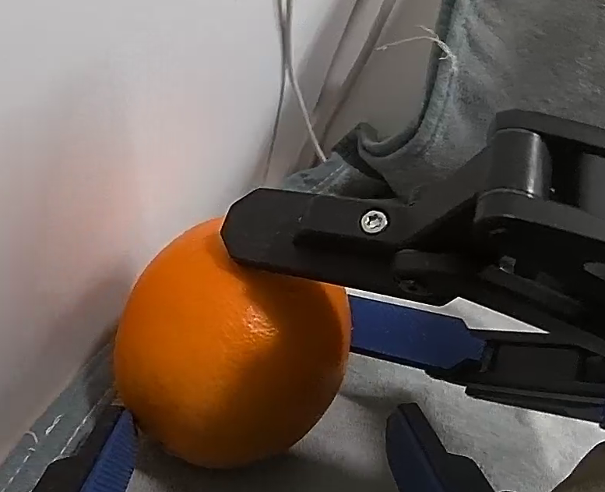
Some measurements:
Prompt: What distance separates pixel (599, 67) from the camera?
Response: Maybe 22.5 cm.

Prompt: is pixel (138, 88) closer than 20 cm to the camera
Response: Yes.

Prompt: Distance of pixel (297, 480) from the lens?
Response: Roughly 13.4 cm from the viewpoint.

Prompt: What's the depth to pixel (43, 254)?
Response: It's roughly 9.9 cm from the lens.

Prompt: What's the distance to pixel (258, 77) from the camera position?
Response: Looks like 18.1 cm.

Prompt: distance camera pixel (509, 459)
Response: It's 16.8 cm away.

